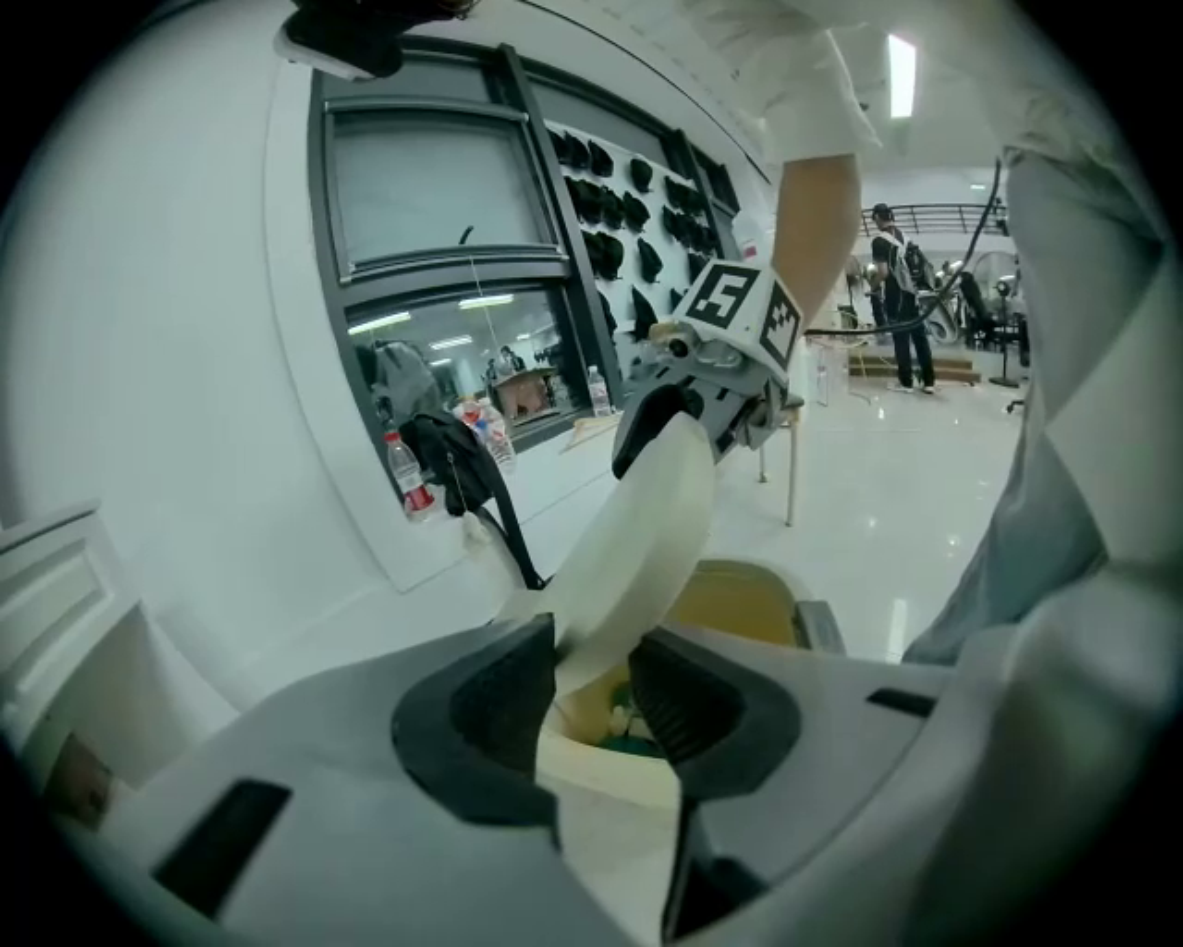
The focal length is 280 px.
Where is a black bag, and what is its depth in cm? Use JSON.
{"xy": [446, 444], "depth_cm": 57.1}
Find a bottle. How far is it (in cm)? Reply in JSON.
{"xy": [409, 474], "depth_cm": 59.7}
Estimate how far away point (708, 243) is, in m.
1.811
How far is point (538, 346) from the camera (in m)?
1.156
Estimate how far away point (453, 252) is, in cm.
73.1
